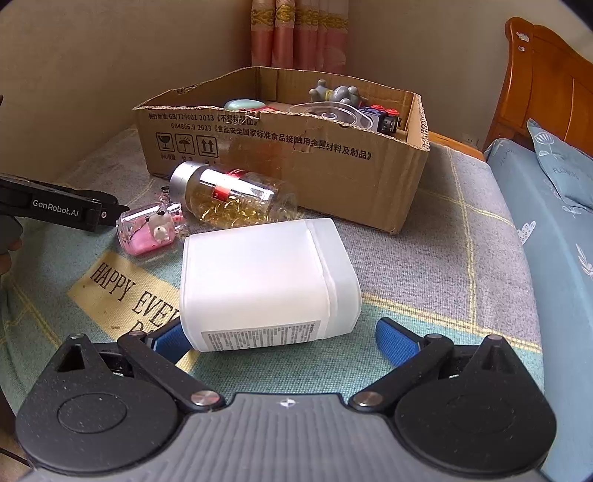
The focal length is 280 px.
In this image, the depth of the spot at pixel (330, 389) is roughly 13 cm.
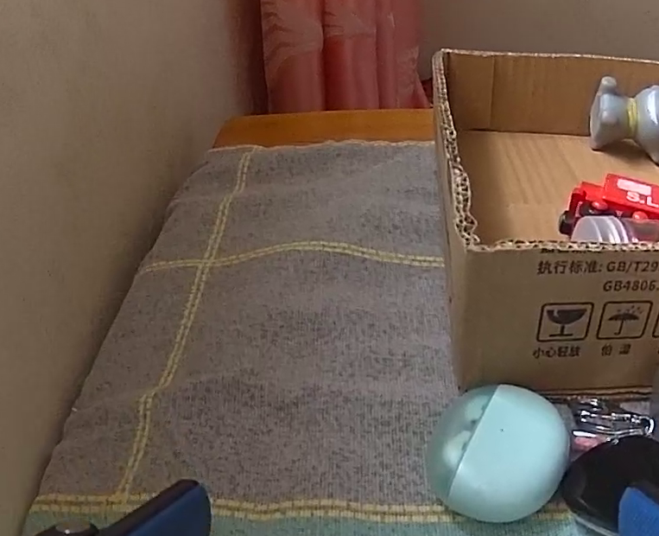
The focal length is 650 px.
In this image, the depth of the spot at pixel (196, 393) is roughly 27 cm.
